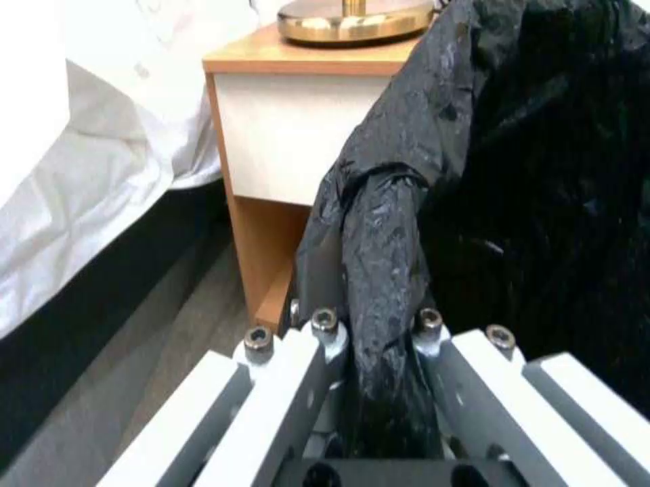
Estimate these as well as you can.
Question: how far the point at (99, 417) from the point at (304, 88)
Options: 12.9cm | 92.0cm | 24.8cm | 47.8cm
Answer: 47.8cm

Question: how far the point at (460, 63) from the point at (143, 463)
Options: 13.8cm | 29.0cm | 60.7cm | 127.0cm
Answer: 13.8cm

Question: how far the point at (170, 99) from the point at (443, 396)
Options: 25.3cm | 49.4cm
Answer: 49.4cm

Question: Estimate depth: the point at (304, 88).
Options: 40.5cm | 23.3cm
Answer: 40.5cm

Question: Nearer to camera: the point at (443, 396), or the point at (99, 417)?
Options: the point at (443, 396) | the point at (99, 417)
Answer: the point at (443, 396)

Question: How far away does the point at (143, 463) sit from the point where this was shot?
Options: 9.5cm | 6.0cm | 15.3cm
Answer: 6.0cm

